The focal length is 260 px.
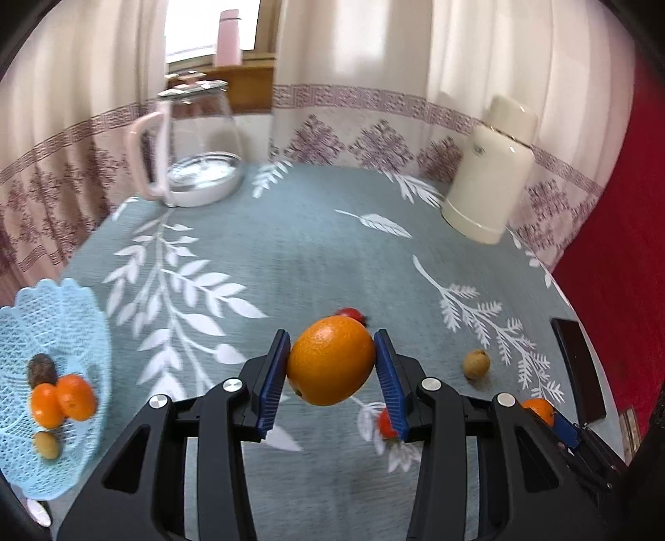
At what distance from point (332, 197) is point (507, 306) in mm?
309

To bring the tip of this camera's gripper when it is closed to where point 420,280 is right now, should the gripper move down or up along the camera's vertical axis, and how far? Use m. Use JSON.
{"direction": "up", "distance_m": 0.026}

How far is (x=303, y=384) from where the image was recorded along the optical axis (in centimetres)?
10.4

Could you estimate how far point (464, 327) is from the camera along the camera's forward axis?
243 mm

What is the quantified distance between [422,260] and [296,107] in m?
0.385

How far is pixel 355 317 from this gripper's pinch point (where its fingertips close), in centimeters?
8.7

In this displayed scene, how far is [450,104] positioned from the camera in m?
0.461

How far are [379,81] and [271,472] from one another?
0.630m

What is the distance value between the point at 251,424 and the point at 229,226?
0.301 meters

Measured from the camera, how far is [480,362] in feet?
0.628

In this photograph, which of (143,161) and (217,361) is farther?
(143,161)

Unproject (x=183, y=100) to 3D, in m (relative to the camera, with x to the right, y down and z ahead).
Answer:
(-0.205, -0.241, 0.252)

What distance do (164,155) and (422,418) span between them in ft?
1.345

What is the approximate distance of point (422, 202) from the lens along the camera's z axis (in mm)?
449

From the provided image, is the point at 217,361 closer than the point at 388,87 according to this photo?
Yes

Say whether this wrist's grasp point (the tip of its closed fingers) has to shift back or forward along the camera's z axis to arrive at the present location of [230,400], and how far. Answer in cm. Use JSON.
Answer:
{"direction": "back", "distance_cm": 6.3}

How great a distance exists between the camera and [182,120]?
0.281 m

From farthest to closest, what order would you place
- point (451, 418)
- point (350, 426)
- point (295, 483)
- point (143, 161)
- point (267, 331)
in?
point (143, 161), point (267, 331), point (350, 426), point (295, 483), point (451, 418)

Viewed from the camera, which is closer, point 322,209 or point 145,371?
point 145,371

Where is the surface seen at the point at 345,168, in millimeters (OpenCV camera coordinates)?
(31, -216, 500)

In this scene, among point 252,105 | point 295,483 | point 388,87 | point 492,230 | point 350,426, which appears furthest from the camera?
point 252,105

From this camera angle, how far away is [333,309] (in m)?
0.246

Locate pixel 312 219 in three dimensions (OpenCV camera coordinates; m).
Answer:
(-0.025, -0.073, 0.349)

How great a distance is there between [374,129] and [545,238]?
71.9 centimetres

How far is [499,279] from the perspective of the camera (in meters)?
0.310

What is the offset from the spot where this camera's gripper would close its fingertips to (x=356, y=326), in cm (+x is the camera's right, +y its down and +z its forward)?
(1.2, -1.1, -1.6)

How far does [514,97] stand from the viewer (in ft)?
1.322
